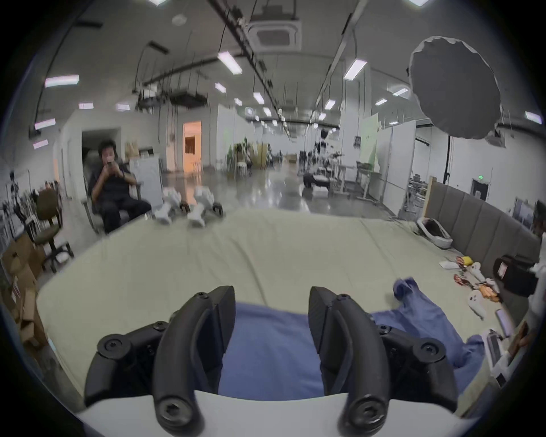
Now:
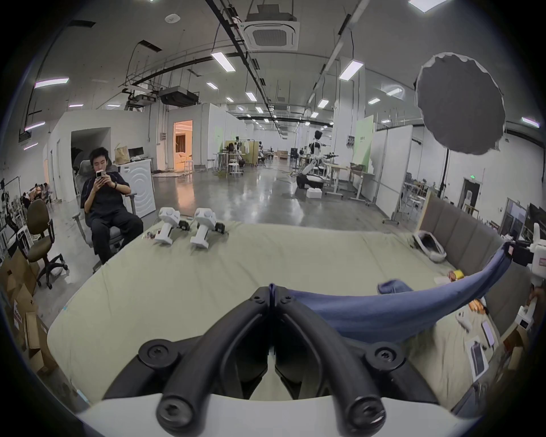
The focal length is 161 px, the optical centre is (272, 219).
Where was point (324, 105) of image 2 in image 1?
[331, 107]
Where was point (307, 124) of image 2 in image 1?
[315, 126]
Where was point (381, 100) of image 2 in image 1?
[388, 101]
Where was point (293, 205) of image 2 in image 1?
[300, 204]
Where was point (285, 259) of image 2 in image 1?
[278, 236]
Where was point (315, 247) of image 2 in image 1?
[310, 227]
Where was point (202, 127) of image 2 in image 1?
[210, 128]
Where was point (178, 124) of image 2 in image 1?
[187, 126]
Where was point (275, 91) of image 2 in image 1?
[283, 93]
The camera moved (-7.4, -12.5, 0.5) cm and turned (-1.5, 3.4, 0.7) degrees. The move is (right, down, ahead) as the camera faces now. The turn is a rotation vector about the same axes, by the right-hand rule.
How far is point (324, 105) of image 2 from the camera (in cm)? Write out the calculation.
In image 1: (331, 107)
Lens distortion: too large to triangulate
Depth by eye ≈ 558.6 cm
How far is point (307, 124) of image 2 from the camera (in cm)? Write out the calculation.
In image 1: (315, 126)
Lens distortion: too large to triangulate
Depth by eye ≈ 610.2 cm
